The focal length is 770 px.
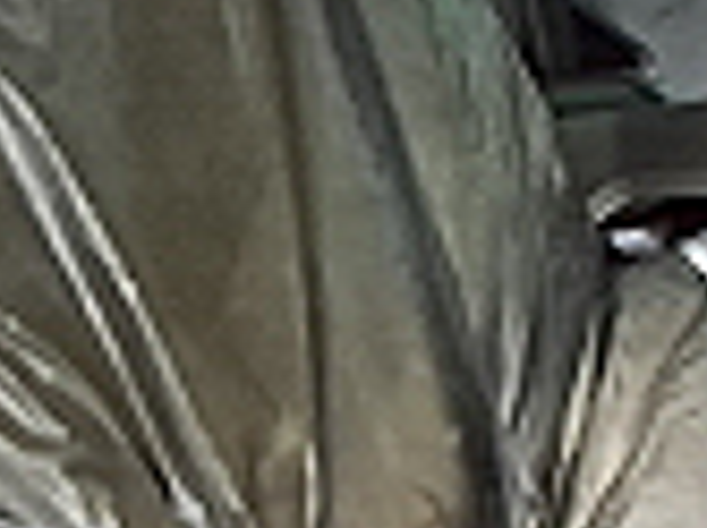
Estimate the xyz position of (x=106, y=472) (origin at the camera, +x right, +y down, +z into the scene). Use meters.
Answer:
(-0.045, 0.038, 0.134)

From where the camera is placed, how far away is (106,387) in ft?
0.442

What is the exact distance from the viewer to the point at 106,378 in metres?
0.135

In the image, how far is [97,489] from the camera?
134 mm

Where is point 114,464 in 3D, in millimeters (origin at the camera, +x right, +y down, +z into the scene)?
(-43, 36, 134)

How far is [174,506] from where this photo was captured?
135 mm

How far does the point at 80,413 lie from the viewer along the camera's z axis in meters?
0.134

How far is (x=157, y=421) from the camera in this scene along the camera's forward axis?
134 mm

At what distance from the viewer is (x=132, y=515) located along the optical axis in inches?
5.29

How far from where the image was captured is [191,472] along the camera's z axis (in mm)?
135
